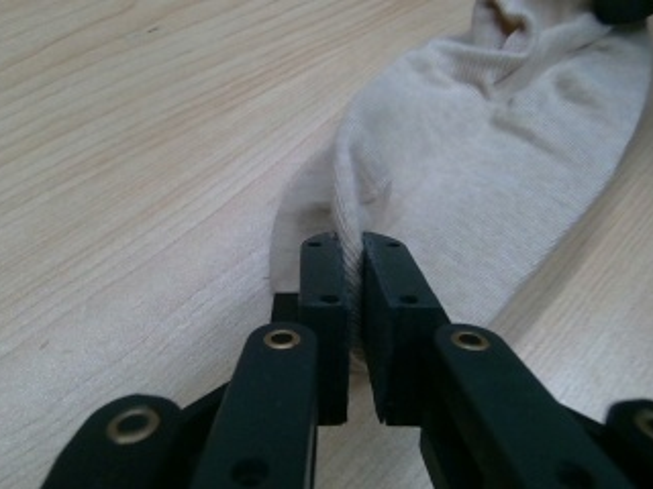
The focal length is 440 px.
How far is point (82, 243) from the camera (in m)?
0.14
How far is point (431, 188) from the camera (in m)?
0.15
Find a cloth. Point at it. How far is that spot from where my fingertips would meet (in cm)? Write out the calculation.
Where the fingertips would meet: at (344, 274), depth ≈ 11.4 cm
Cloth: at (466, 164), depth ≈ 16.4 cm
Forward = object depth − fingertip depth = 16.4 − 11.4 = 5.0 cm
Right of the fingertips ≈ 5.0 cm
Down from the fingertips ≈ -3.8 cm
Straight-line distance = √(forward² + right² + down²) = √(5.0² + 5.0² + (-3.8)²) = 8.0 cm
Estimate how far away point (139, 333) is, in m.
0.13
